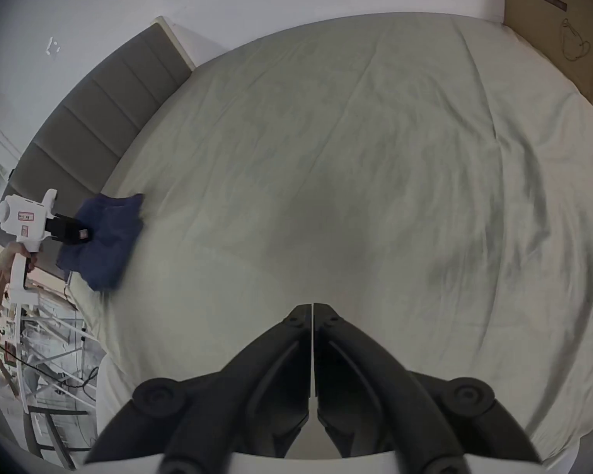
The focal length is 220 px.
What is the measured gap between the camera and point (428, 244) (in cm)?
17.3

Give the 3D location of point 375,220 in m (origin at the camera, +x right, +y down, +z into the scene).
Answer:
(0.075, -0.015, 0.201)

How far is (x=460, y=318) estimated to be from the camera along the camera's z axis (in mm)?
139

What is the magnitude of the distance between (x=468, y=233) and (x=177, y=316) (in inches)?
12.94

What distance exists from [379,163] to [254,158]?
0.17 meters

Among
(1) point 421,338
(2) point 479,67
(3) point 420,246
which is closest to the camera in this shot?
(1) point 421,338

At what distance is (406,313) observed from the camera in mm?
159

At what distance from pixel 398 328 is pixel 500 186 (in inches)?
7.17

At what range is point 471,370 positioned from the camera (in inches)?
4.66

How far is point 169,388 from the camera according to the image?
5.4cm

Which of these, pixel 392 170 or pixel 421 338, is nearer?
pixel 421 338

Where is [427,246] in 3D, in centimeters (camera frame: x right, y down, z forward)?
(11.6, 1.0, 17.3)

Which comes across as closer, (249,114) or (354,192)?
(354,192)

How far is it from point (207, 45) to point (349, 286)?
1.23 meters

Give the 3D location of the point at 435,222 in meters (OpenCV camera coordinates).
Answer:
(0.129, -0.011, 0.177)

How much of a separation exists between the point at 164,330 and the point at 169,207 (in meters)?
0.20

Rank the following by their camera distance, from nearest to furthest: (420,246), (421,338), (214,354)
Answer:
(421,338) → (420,246) → (214,354)

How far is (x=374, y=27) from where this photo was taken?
41.0cm

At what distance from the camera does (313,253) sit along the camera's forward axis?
0.691ft

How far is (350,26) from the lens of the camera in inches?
18.04

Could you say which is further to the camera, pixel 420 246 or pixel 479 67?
pixel 479 67

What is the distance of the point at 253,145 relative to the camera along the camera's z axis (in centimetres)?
31.4

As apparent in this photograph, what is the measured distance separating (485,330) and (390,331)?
85 millimetres
